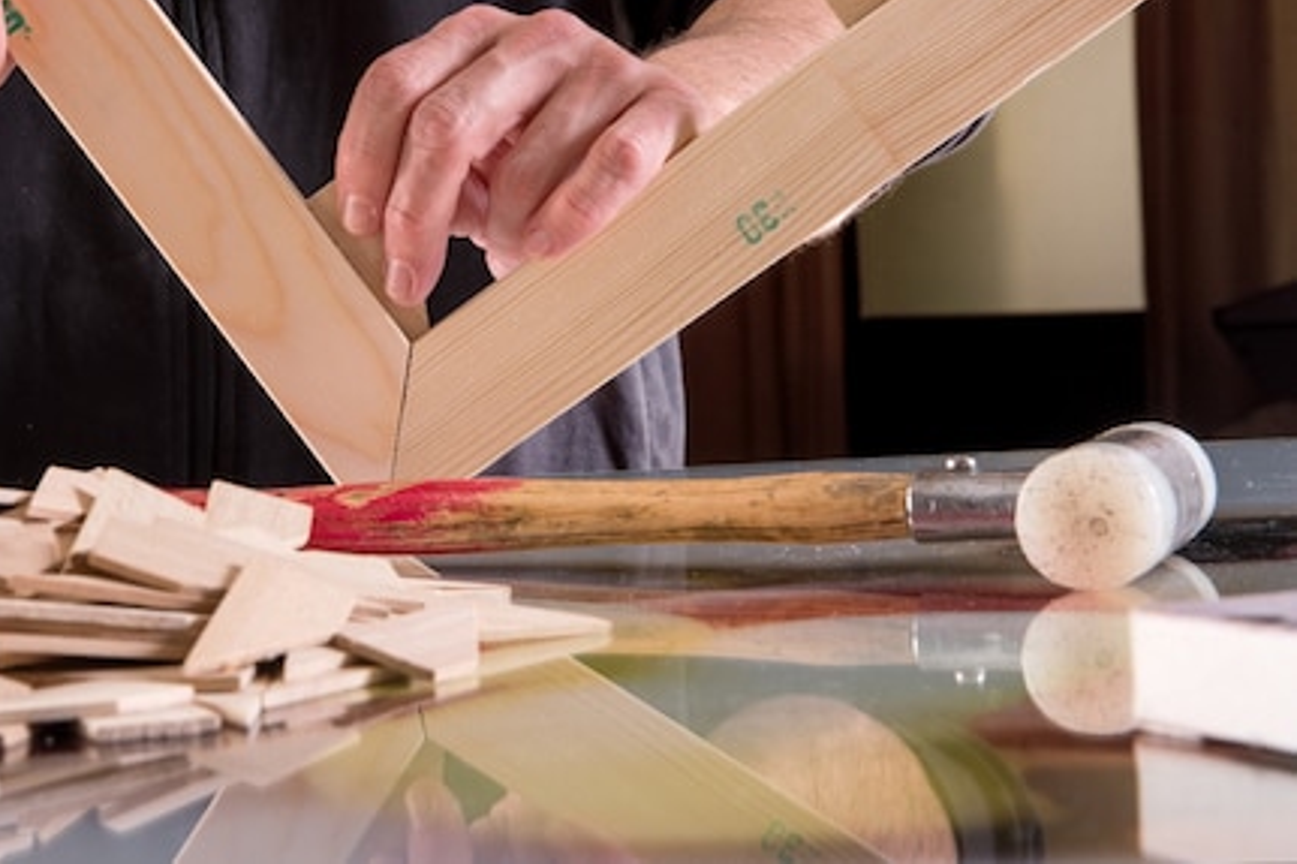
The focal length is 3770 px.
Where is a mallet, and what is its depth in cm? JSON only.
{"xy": [952, 504], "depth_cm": 90.1}
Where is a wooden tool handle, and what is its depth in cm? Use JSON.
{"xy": [603, 510], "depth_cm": 93.3}
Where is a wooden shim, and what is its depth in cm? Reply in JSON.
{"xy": [37, 705], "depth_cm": 74.1}
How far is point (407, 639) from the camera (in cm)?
78.7
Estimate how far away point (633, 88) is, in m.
0.95
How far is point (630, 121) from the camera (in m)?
0.94
